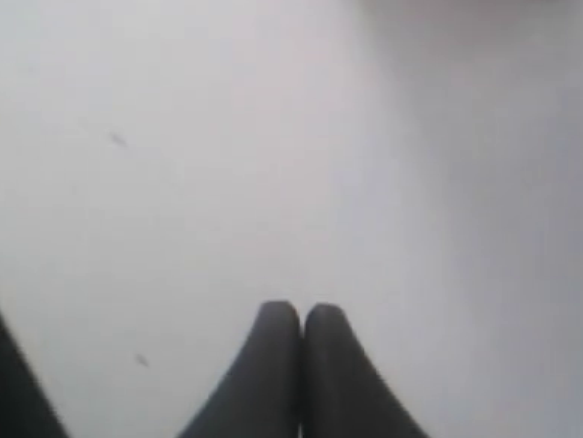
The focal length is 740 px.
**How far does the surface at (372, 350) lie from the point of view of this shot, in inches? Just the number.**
12.8

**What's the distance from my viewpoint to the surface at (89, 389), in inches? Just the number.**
13.0

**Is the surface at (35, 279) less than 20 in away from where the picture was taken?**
yep

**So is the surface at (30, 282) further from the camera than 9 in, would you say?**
yep

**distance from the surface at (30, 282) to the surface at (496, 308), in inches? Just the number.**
8.0

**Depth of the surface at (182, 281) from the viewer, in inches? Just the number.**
12.7

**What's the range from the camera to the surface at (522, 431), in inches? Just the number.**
12.9

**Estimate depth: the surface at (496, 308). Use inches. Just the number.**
12.6

